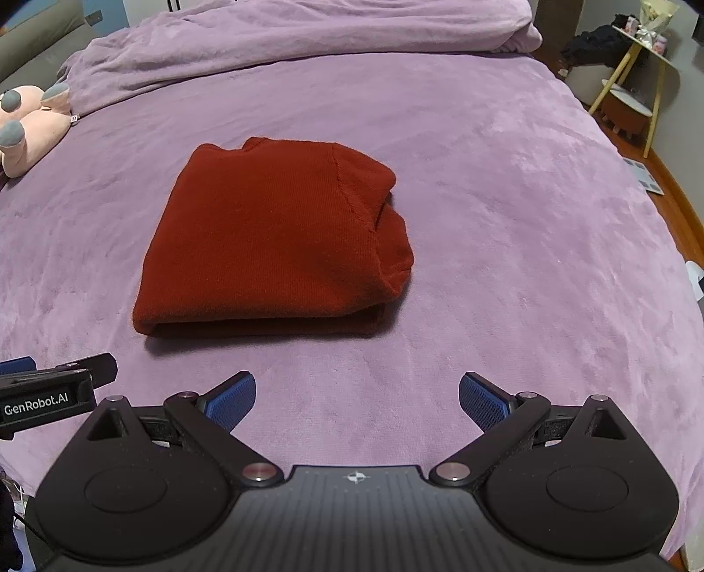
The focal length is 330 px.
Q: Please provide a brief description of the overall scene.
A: The photo shows a bed with a purple cover, on which a folded red knitted garment lies. A black gripper with blue pads is visible at the bottom edge, and a plush toy rests at the upper left. A small table stands on the wooden floor beyond the bed at the upper right.
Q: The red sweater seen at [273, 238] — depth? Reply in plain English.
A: The red sweater seen at [273, 238] sits about 26 cm away.
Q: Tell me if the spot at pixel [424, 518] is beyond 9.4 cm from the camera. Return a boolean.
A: false
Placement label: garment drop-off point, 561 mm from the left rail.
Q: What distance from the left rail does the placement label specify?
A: 561 mm
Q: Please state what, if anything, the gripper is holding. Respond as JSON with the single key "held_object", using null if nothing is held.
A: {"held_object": null}
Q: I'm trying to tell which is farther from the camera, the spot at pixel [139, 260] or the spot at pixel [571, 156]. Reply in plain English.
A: Looks like the spot at pixel [571, 156].
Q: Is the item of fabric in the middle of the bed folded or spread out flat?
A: It is folded.
